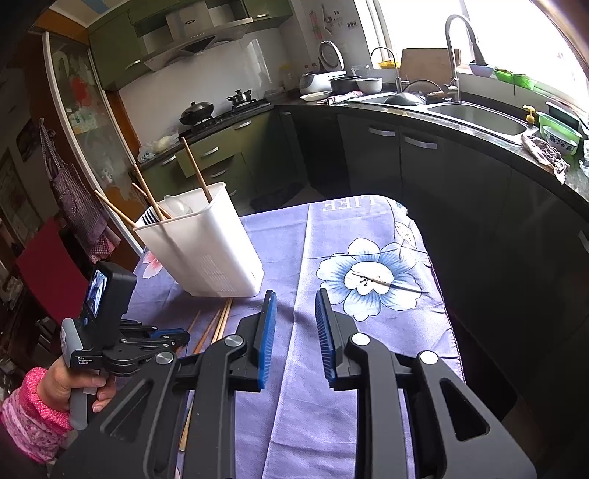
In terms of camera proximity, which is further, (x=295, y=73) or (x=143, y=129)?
(x=295, y=73)

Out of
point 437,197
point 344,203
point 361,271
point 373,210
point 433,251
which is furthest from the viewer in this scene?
point 433,251

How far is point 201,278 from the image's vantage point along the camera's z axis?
30.7 cm

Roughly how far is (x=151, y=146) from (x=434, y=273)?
2.15 m

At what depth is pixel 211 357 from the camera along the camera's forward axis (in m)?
0.07

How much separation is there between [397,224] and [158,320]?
0.44m

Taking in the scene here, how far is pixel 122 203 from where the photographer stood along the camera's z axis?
121.3 centimetres

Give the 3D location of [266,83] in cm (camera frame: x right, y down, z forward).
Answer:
(-26.9, -165.4, 191.1)

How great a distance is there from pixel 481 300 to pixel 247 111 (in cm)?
190.6

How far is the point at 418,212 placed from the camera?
75.9cm

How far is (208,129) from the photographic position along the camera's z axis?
4.977 feet

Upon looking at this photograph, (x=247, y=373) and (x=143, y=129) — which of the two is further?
(x=143, y=129)

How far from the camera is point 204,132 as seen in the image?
149.6cm

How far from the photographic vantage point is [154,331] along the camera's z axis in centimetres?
25.2

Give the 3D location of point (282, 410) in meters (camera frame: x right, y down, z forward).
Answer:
(-0.011, 0.179, 0.195)

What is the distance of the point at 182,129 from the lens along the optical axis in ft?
6.10

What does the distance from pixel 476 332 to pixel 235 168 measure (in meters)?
1.93

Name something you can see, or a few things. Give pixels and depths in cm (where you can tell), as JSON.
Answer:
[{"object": "holder", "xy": [206, 251], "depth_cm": 26.0}, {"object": "sink", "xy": [475, 114]}]
